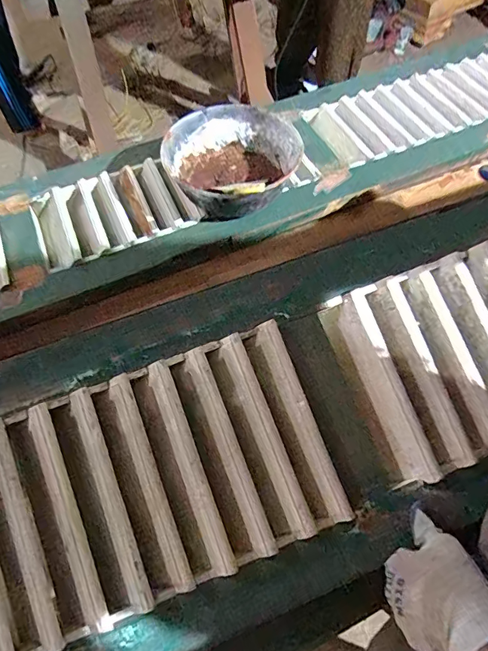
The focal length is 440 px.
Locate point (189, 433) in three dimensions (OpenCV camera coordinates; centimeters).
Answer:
(-5.6, 11.1, 45.0)

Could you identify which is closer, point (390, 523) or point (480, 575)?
point (480, 575)

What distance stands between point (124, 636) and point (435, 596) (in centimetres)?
28.5

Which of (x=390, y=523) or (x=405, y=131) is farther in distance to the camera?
(x=405, y=131)

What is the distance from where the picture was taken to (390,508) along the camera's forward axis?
1.493ft

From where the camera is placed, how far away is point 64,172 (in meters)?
0.805

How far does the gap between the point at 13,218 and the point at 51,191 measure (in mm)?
81

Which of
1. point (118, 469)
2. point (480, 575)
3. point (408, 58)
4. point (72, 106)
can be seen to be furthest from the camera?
point (408, 58)

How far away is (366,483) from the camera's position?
0.465m

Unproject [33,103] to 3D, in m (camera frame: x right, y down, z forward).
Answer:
(-1.008, -1.065, 2.103)

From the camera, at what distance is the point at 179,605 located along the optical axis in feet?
1.370

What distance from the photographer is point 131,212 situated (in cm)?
73.9

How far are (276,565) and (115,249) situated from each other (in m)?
0.487

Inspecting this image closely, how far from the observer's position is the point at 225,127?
2.424ft

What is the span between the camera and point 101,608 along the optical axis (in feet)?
1.352

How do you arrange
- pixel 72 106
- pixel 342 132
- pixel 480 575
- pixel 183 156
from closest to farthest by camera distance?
pixel 480 575
pixel 183 156
pixel 342 132
pixel 72 106

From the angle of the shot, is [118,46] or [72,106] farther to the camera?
[118,46]

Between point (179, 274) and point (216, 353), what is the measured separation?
0.827ft

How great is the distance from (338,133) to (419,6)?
6.640ft

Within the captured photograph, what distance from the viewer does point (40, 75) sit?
7.437ft

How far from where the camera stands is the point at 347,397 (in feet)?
1.604

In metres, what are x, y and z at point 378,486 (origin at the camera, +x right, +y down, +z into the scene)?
(0.142, 0.171, 0.464)

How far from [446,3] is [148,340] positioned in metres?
2.662
